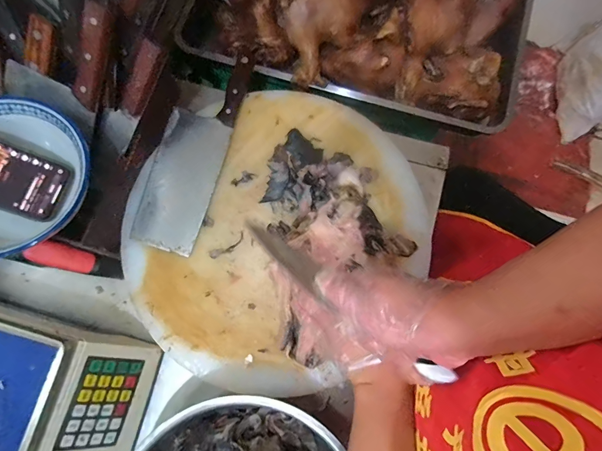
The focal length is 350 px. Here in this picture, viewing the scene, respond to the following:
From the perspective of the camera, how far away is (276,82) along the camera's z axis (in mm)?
583

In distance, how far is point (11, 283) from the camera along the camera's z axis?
1.683ft

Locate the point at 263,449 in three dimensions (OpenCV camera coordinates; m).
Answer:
(-0.048, 0.287, 0.442)

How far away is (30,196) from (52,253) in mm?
97

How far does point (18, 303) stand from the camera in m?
0.51

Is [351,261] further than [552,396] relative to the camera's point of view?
Yes

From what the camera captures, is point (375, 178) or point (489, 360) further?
point (375, 178)

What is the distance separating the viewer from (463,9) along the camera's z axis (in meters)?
0.51

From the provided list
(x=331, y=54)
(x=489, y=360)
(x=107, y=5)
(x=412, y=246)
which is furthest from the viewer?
(x=331, y=54)

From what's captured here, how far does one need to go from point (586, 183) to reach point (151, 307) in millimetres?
1568

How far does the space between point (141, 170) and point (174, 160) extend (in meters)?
0.05

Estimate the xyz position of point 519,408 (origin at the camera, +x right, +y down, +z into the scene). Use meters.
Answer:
(0.143, 0.120, 0.232)

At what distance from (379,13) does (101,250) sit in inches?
24.38

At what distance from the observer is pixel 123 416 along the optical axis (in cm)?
45.9

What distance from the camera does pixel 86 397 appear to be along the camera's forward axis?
423 millimetres

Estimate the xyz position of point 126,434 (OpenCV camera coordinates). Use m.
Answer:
(-0.238, 0.284, 0.463)

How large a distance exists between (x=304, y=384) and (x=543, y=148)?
140.8 centimetres

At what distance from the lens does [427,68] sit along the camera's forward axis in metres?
0.60

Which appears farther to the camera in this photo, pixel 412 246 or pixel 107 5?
pixel 412 246

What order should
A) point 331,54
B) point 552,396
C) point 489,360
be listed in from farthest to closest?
1. point 331,54
2. point 489,360
3. point 552,396

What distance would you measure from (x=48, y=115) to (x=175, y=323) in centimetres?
31.3

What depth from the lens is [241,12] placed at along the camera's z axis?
61.7cm

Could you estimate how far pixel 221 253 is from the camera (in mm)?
511
